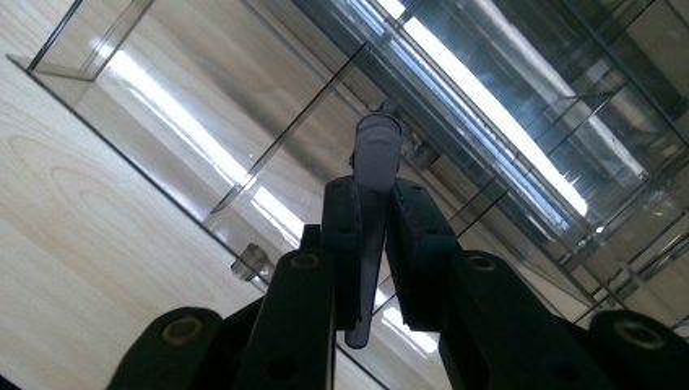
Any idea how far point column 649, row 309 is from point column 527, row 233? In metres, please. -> 0.100 m
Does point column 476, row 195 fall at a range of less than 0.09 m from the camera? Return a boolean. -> false
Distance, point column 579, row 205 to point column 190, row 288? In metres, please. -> 0.250 m
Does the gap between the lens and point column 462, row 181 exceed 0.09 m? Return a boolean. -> true
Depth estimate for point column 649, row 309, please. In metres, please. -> 0.230 m
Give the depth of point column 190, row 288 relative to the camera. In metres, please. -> 0.225 m
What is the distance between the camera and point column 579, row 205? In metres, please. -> 0.218 m
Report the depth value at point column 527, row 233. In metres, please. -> 0.220 m
